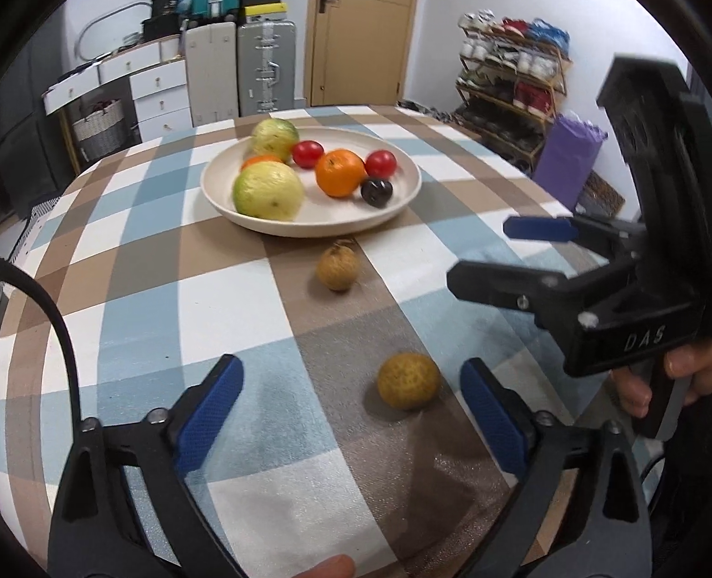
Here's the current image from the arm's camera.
<question>Say the depth of the spot at (261, 311). (Unit: metres) A rough figure will do. Return JSON.</question>
<answer>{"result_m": 0.16}</answer>
<question>Okay, the spot at (161, 144) versus the spot at (553, 147): which one's closer to the camera? Return JSON.</question>
<answer>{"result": "spot at (161, 144)"}</answer>
<question>I'd like the distance from the camera to the spot at (387, 408). (Unit: metres) A rough figure will do. Return JSON.</question>
<answer>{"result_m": 0.13}</answer>
